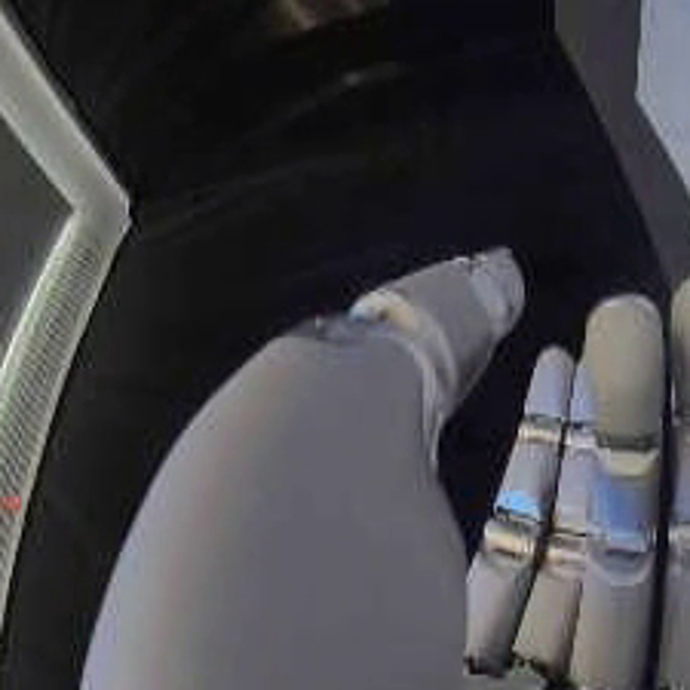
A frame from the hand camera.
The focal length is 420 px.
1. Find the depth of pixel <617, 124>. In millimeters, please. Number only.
435
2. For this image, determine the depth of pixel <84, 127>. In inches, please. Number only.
63
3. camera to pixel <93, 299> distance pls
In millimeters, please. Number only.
1430
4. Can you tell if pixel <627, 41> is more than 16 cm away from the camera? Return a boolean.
true
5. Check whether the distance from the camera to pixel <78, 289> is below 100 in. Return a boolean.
true
